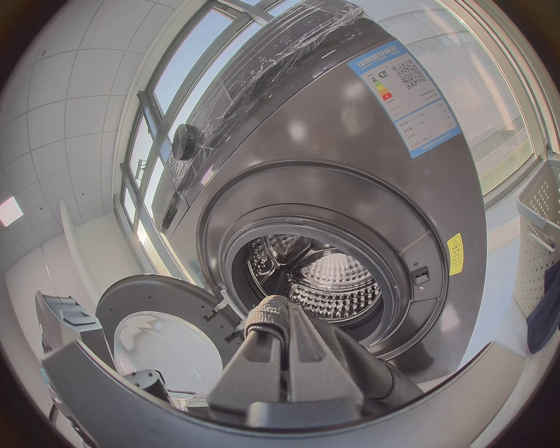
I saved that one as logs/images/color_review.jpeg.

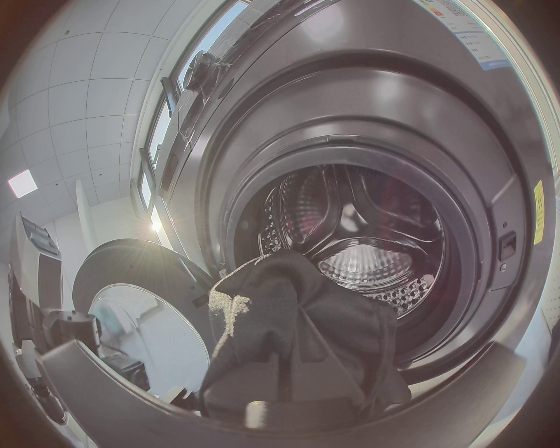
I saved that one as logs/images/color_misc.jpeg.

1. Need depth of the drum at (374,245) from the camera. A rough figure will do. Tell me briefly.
15 in.
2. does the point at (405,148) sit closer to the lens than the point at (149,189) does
Yep
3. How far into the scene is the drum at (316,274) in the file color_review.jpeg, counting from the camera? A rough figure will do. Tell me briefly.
Maybe 22 in.
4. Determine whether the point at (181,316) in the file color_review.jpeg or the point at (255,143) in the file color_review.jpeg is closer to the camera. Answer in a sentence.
I'd say the point at (255,143) in the file color_review.jpeg.
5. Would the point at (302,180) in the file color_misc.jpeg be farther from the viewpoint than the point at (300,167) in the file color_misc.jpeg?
Yep
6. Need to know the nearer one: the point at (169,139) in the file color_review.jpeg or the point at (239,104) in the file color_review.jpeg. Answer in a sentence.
The nearer one is the point at (239,104) in the file color_review.jpeg.
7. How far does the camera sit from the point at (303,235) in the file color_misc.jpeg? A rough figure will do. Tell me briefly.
About 20 in from the camera.
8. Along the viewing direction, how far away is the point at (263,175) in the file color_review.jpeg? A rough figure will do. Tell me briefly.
Roughly 7 in.
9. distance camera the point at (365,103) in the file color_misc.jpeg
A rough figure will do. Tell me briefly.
Roughly 3 in.
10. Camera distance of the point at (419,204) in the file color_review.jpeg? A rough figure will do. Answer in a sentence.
The point at (419,204) in the file color_review.jpeg sits about 5 in away.
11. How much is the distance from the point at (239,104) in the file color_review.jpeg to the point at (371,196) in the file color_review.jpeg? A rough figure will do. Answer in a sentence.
That's roughly 7 in.
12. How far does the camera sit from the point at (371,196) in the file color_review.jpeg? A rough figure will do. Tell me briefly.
Approximately 5 in.
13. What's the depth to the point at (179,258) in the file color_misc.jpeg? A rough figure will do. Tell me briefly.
Roughly 10 in from the viewpoint.
